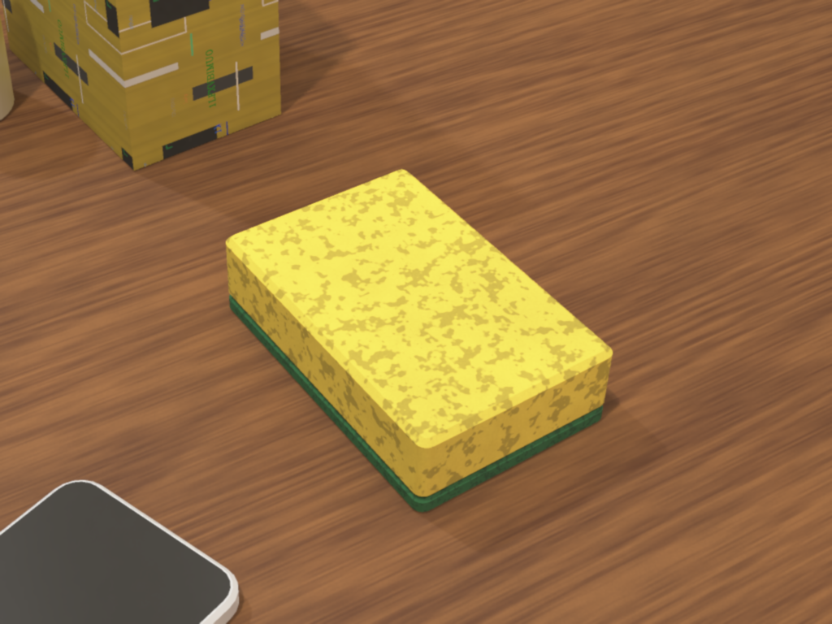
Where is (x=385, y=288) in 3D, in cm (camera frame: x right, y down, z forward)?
(-1.0, -0.7, 47.3)

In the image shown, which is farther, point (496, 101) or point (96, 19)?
point (496, 101)

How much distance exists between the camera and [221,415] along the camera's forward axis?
18.57 inches

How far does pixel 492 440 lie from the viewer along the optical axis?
443 mm

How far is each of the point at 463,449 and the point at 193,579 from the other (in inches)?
3.39

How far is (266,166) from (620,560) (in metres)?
0.220

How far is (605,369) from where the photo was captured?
0.459m

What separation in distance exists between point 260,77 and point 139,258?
9.6cm

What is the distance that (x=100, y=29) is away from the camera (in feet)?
1.761

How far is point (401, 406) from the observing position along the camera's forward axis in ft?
1.426

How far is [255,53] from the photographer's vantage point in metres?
0.569

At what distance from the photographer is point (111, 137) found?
22.41 inches

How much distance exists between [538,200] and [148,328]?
0.514 feet

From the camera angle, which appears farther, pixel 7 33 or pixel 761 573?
pixel 7 33

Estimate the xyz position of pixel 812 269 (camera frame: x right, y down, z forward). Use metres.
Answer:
(0.143, -0.015, 0.538)

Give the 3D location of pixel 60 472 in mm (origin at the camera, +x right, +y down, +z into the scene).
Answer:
(-108, 49, 451)

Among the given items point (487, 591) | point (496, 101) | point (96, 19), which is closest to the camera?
point (487, 591)

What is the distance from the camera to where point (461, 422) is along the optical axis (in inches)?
16.97

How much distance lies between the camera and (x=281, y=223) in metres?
0.496

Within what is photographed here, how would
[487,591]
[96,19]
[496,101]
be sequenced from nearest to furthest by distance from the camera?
[487,591]
[96,19]
[496,101]

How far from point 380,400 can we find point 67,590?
103 mm

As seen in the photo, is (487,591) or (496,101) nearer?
(487,591)

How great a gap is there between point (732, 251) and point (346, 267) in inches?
5.98
